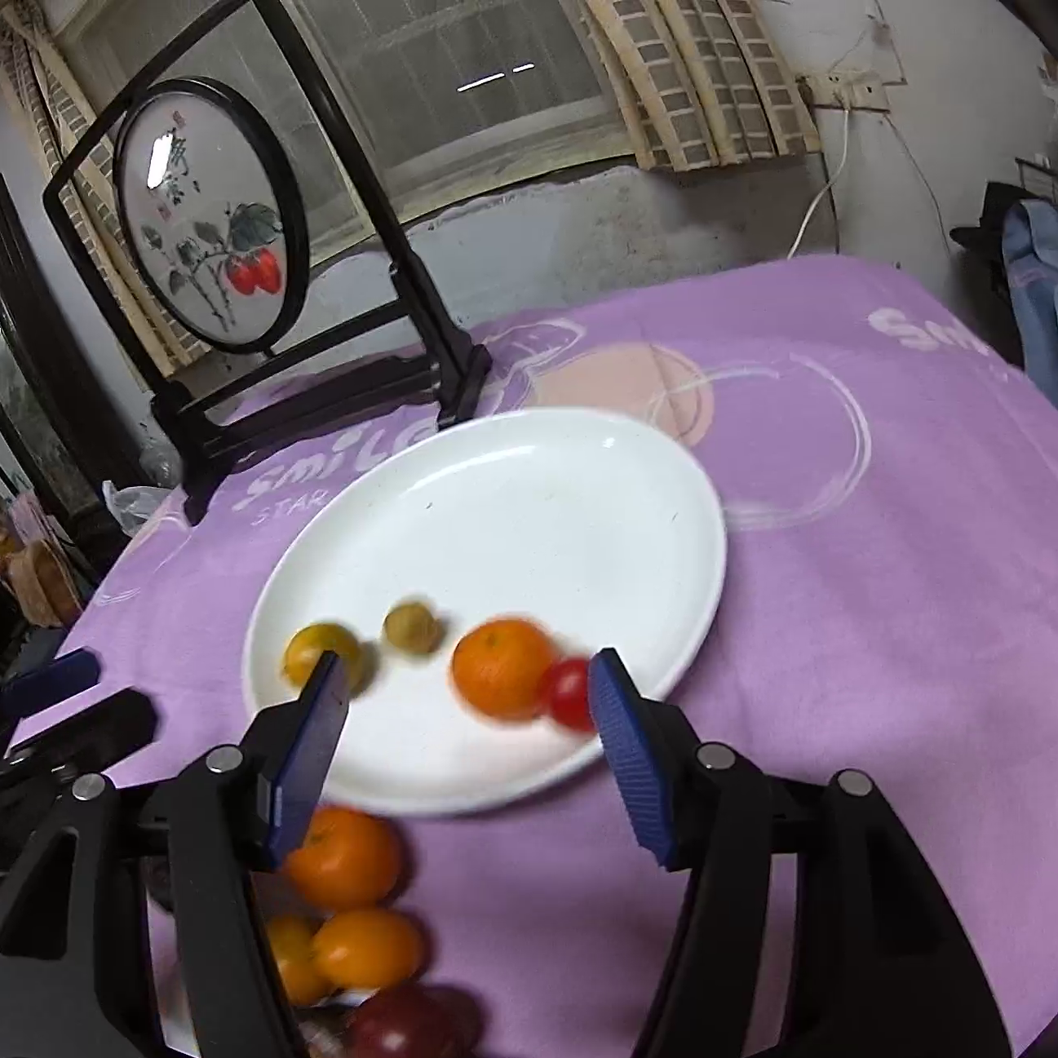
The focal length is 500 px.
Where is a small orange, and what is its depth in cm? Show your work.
Pixel: (500, 661)
Endpoints: (486, 715), (516, 618)
Size in pixels = sqrt((516 - 486)**2 + (715 - 618)**2) = 102 px
True size ~ 3.9 cm
Distance from the camera = focal length * true size / size in pixels = 500 * 3.9 / 102 = 19.1 cm
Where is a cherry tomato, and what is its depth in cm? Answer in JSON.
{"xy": [563, 690], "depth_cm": 16.6}
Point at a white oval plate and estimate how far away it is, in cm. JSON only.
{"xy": [577, 520], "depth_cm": 27.0}
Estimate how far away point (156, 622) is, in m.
0.38
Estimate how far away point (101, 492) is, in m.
1.28
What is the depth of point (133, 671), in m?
0.34
